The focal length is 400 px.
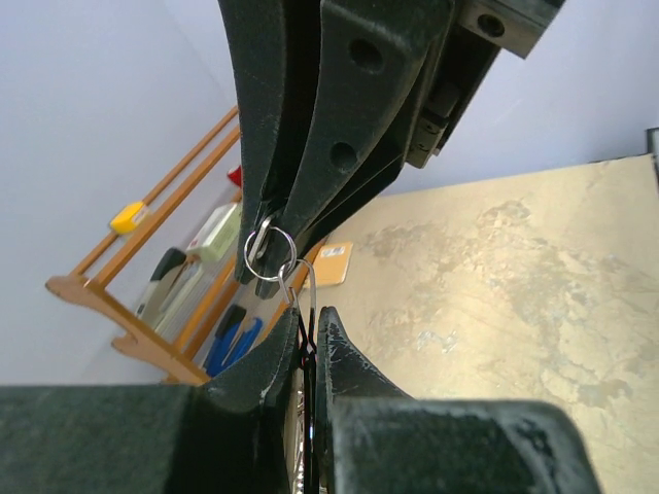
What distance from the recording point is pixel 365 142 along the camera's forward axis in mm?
100

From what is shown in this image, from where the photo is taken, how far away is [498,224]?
0.638 meters

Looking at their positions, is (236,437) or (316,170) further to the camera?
(316,170)

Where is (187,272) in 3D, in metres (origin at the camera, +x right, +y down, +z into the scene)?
(-0.236, 0.035, 0.642)

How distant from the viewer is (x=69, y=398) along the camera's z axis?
0.106 feet

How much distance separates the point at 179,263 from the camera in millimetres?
625

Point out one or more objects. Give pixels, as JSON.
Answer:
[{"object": "keyring", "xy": [293, 251]}, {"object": "small ring", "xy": [270, 252]}]

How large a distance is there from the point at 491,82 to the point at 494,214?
0.214 metres

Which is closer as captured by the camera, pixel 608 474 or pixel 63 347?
pixel 608 474

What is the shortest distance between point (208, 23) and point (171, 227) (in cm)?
40.0

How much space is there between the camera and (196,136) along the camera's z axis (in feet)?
2.651

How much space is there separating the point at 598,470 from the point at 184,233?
710 millimetres

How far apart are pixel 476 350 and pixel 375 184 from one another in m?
0.407

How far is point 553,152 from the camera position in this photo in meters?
0.693

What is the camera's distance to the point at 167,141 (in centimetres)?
75.5

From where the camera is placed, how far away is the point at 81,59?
639 mm

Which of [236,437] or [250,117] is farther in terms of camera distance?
[250,117]

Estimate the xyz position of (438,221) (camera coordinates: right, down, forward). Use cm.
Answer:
(18.4, -5.1, 71.2)
